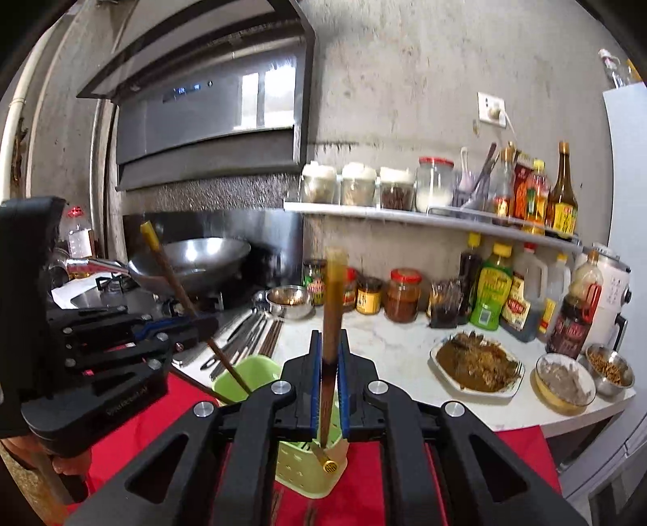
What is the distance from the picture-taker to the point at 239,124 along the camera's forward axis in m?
0.585

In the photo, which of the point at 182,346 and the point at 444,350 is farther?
the point at 444,350

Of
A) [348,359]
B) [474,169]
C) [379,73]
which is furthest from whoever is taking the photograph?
[379,73]

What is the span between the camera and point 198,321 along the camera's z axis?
155 mm

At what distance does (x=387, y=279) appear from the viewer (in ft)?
2.285

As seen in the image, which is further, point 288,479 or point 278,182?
point 278,182

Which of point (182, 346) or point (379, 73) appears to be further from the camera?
point (379, 73)

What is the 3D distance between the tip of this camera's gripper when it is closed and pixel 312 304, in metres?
0.505

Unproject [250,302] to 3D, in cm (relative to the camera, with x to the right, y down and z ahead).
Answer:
(-22.0, 7.4, 69.2)

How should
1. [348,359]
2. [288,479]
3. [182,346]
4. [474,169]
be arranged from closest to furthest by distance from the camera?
1. [348,359]
2. [182,346]
3. [288,479]
4. [474,169]

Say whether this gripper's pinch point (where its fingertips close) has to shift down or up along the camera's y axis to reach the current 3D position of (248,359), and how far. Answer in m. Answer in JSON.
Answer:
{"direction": "down", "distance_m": 0.062}

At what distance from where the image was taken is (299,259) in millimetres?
737

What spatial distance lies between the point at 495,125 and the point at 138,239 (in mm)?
1413

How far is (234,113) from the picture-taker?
0.574 meters

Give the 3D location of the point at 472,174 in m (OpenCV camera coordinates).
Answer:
(0.336, -0.234, 0.468)

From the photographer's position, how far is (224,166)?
0.658 m

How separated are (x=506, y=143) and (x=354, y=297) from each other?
0.632 m

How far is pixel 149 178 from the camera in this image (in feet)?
2.413

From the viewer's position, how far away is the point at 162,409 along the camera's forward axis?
0.303 meters

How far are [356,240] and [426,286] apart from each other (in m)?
0.239

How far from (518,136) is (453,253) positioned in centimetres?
41.5

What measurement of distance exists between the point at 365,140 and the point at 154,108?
79.3 centimetres

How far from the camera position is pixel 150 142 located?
661mm

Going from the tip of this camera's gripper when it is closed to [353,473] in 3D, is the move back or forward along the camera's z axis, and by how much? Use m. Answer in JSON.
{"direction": "forward", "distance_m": 0.119}

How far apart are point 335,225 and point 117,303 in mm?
735

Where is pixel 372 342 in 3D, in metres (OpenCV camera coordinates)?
(0.106, 0.152, 0.553)

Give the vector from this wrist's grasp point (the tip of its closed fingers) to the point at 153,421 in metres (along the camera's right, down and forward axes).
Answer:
(-0.277, 0.195, 0.146)
